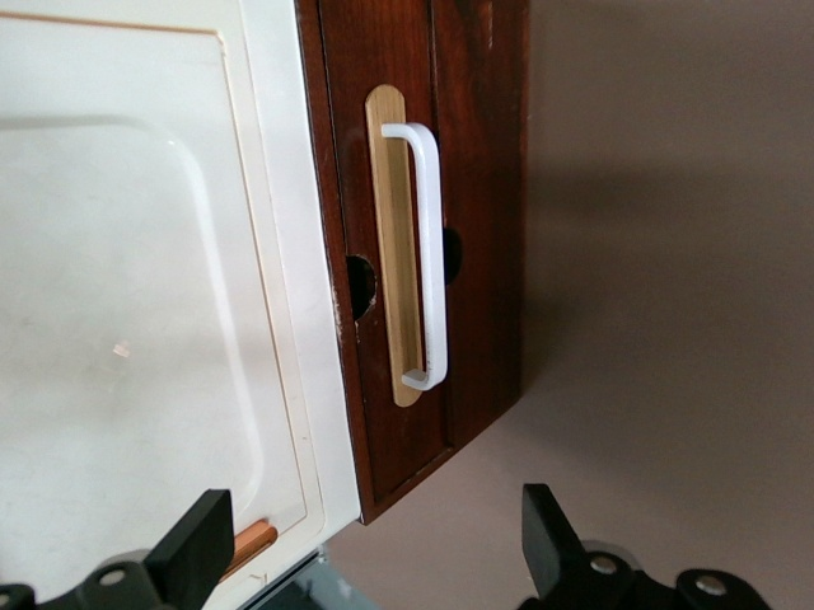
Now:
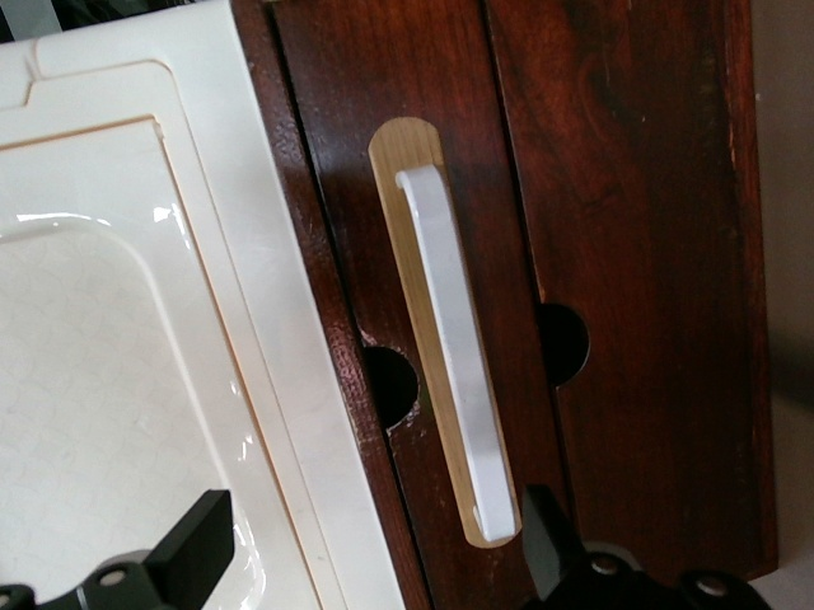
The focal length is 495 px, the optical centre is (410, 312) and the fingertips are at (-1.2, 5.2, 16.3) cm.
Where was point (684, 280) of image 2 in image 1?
[501, 219]
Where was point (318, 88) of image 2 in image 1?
[339, 48]
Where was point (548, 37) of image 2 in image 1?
[458, 54]
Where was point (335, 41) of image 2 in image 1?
[351, 15]
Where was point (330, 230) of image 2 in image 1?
[336, 160]
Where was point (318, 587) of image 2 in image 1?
[300, 464]
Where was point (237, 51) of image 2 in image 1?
[289, 0]
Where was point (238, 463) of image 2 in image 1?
[253, 360]
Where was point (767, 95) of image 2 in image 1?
[534, 117]
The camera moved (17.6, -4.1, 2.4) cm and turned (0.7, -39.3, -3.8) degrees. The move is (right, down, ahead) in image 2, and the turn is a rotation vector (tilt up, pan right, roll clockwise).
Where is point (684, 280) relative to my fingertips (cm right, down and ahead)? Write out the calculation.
In image 1: (501, 219)
Lens distortion: small
With the camera's turn undone = (501, 219) rotated by (-0.7, 39.3, 3.8) degrees = (1004, 203)
Disparity in x = 1004 − 684 = 320 px
Pixels from centre = 1004 − 410 = 594 px
Depth = (focal length × move right − pixels from centre × move ahead) / disparity = (495 × 17.6 − 594 × 2.4) / 320 = (8712 − 1425.6) / 320 = 7286.4 / 320 = 22.8 cm
Right of the camera = (x − centre x) × depth / focal length = (684 − 410) × 22.8 / 495 = 12.6 cm
Down from the camera = (y − centre y) × depth / focal length = (280 − 312) × 22.8 / 495 = -1.5 cm
From the fingertips = (right, down, depth) − fingertips = (12.6, -1.5, 22.8) − (-1.2, 5.2, 16.3) = (13.8, -6.7, 6.5) cm
Between the fingers? no
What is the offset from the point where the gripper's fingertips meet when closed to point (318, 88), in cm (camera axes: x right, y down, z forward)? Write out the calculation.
In image 1: (339, 48)
Lens distortion: small
With the camera's turn undone = (339, 48) rotated by (-0.7, 39.3, 3.8) degrees = (731, 20)
Disparity in x = 731 − 318 = 413 px
Pixels from centre = 731 − 410 = 321 px
Depth = (focal length × move right − pixels from centre × move ahead) / disparity = (495 × 17.6 − 321 × 2.4) / 413 = (8712 − 770.4) / 413 = 7941.6 / 413 = 19.2 cm
Right of the camera = (x − centre x) × depth / focal length = (318 − 410) × 19.2 / 495 = -3.6 cm
Down from the camera = (y − centre y) × depth / focal length = (88 − 312) × 19.2 / 495 = -8.7 cm
From the fingertips = (right, down, depth) − fingertips = (-3.6, -8.7, 19.2) − (-1.2, 5.2, 16.3) = (-2.4, -13.9, 2.9) cm
Between the fingers? no
